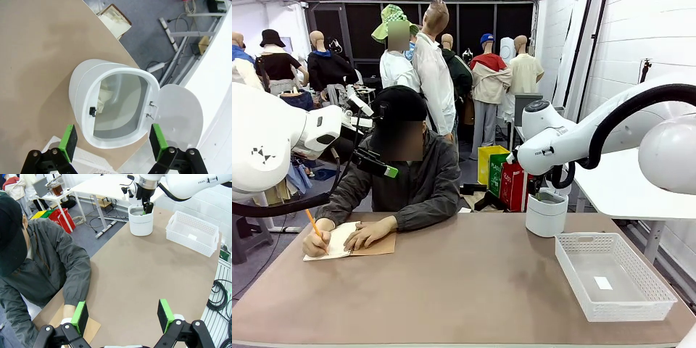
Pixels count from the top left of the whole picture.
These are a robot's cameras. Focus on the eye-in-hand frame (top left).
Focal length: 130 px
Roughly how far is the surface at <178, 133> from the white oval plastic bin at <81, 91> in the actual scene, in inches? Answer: 5.5 in.
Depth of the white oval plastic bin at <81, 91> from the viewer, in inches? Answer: 7.0 in.
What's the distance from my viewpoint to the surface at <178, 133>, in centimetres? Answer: 15.0 cm.
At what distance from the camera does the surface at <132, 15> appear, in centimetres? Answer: 121.5 cm.
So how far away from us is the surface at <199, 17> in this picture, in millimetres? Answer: 1730 mm.
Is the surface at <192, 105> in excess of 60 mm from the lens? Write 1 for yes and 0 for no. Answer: 1
